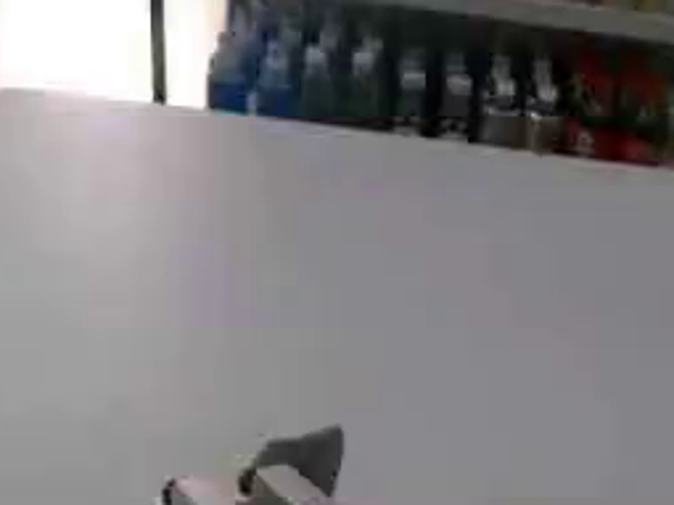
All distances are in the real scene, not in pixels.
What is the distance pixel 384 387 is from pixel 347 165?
21.8 cm

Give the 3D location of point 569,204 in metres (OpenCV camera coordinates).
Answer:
(0.147, -0.030, 0.536)

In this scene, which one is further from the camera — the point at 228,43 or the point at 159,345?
the point at 228,43

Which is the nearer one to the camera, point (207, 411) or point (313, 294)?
point (207, 411)

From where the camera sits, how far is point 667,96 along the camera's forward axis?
1.38 metres

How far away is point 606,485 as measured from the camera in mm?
332

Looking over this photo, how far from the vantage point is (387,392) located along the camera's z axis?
1.225 ft

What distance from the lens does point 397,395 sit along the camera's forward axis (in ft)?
1.22

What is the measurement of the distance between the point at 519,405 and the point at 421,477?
0.209 feet

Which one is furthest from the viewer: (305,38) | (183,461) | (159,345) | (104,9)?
(104,9)

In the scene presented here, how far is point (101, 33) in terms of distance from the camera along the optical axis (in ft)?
6.87

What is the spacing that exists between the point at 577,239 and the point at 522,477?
202mm

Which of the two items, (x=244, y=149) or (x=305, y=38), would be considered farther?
(x=305, y=38)

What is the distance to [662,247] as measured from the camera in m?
0.50

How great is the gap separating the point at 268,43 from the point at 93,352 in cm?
114.1

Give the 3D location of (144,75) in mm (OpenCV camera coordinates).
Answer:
(-444, -418, 2134)

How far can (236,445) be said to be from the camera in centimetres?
34.4

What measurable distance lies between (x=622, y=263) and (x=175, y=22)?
1689 mm

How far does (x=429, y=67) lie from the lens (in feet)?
4.74

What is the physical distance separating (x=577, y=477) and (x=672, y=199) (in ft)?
0.92

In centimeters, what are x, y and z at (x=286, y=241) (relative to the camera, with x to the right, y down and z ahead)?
(-2.5, -0.6, 47.7)

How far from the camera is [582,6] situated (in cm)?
124.6

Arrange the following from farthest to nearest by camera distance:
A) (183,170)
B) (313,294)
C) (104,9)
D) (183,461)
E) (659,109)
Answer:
(104,9) > (659,109) > (183,170) > (313,294) > (183,461)
